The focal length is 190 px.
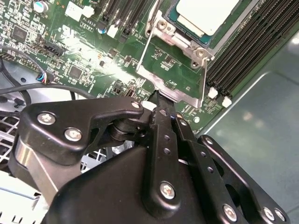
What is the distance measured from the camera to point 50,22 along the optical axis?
0.548 ft

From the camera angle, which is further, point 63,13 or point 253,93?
point 253,93

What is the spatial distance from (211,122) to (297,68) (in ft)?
0.328

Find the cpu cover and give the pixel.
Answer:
[175,88]

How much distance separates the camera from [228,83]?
20.3 cm

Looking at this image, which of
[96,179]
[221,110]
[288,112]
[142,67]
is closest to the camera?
[96,179]

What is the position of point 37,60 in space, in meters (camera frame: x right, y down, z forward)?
(-0.112, -0.051, 0.185)

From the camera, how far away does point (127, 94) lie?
0.204m

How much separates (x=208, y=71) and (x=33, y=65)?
0.180m

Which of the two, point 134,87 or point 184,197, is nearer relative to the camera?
point 184,197

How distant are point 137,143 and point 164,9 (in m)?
0.121

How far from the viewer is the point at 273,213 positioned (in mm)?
82

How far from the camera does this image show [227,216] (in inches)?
2.48

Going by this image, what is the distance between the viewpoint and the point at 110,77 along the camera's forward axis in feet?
0.643

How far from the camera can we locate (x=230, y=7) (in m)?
0.158

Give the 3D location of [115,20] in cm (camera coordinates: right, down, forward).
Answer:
(-2.9, -7.9, 16.1)

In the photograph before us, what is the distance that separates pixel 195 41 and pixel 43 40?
0.472 feet

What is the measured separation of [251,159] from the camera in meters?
0.159
